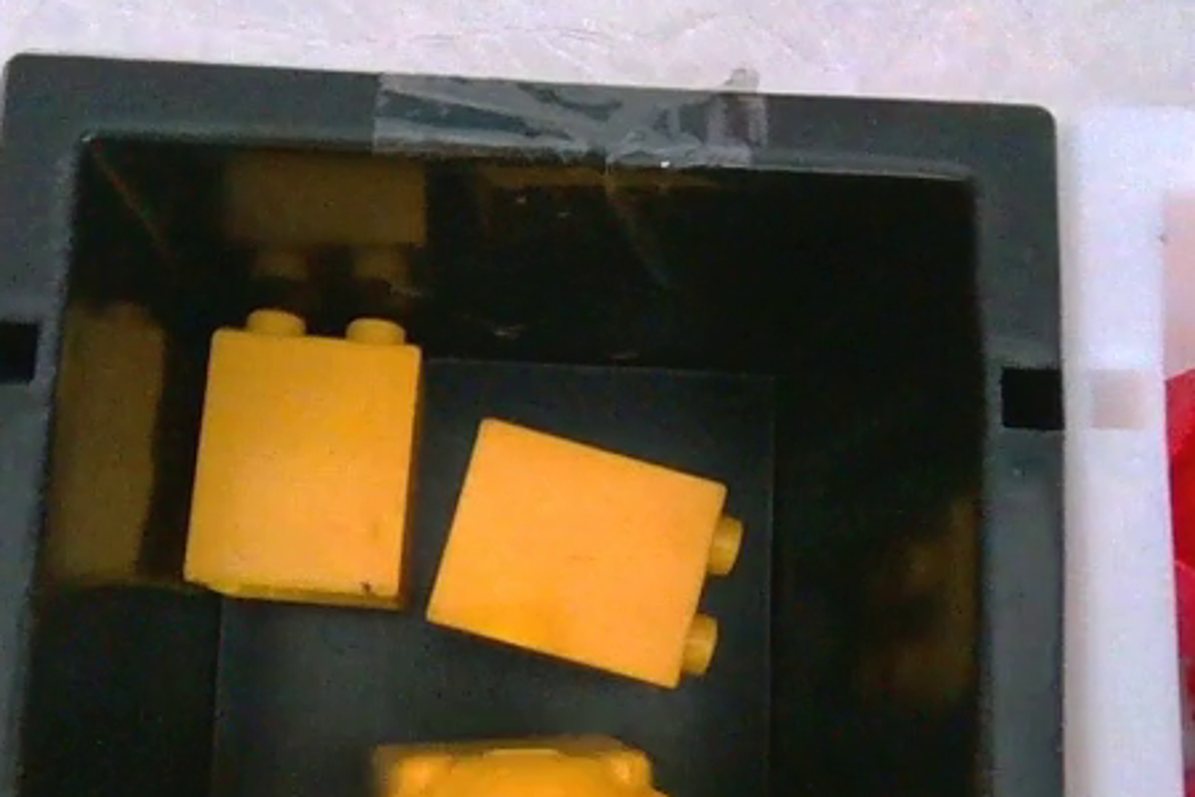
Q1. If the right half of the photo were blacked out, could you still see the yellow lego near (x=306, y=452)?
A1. yes

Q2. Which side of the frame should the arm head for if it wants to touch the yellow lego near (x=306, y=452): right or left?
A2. left

